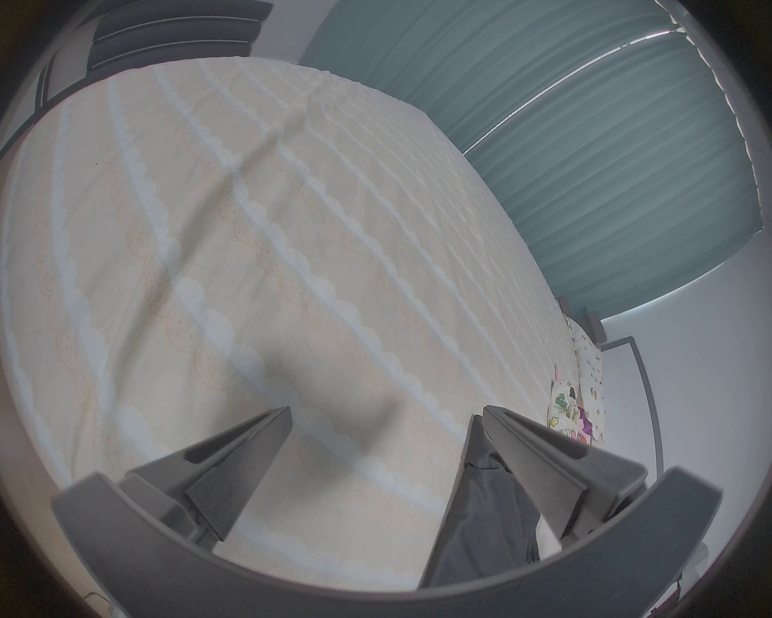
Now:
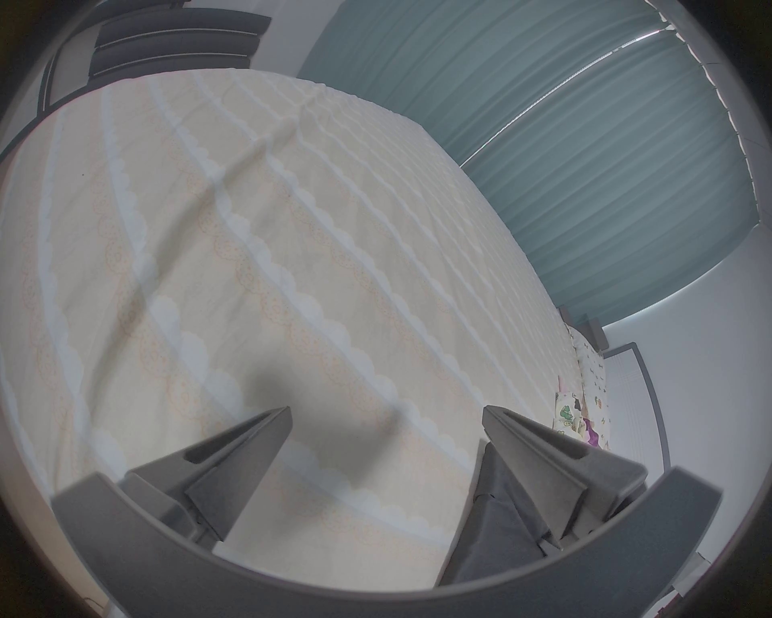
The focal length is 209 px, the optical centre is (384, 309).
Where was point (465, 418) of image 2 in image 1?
[464, 396]
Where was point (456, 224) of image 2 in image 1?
[458, 213]
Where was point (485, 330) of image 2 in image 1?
[484, 316]
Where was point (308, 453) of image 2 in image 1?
[323, 420]
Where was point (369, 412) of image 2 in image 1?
[378, 385]
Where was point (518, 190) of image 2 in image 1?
[522, 181]
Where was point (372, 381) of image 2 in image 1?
[380, 357]
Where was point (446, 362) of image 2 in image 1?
[447, 343]
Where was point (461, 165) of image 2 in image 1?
[464, 153]
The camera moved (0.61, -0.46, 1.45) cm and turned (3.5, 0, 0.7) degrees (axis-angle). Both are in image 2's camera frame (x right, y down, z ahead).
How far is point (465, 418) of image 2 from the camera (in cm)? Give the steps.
Same point in image 1: (464, 396)
Lens distortion: too large to triangulate
Estimated depth ~ 19.5 cm
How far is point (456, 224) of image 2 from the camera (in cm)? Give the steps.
Same point in image 1: (458, 213)
Lens distortion: too large to triangulate
Estimated depth ~ 40.8 cm
